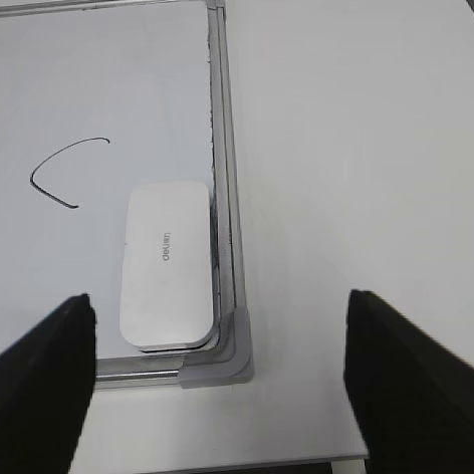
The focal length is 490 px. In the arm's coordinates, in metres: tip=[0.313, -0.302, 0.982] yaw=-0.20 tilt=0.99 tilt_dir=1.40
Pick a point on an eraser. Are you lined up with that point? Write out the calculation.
Eraser: pixel (166, 262)
Spot straight below the gripper: (233, 450)
Offset right in the picture ≈ -0.041 m
Offset up in the picture ≈ 0.112 m
Picture right, in the arm's axes = (cos(yaw), sin(yaw)) = (cos(-0.20), sin(-0.20)) = (0.980, -0.199)
Picture up, in the arm's axes = (-sin(yaw), cos(yaw)) = (0.199, 0.980)
Move = offset right · picture right + offset up · picture up = -0.041 · (0.980, -0.199) + 0.112 · (0.199, 0.980) = (-0.018, 0.118) m
Goal = tip + move = (0.313, -0.302) + (-0.018, 0.118) = (0.295, -0.184) m
Length of the move = √((-0.018)² + 0.118²) = 0.119 m
Lined up (within 0.02 m)? 0.119 ≥ 0.02, so no
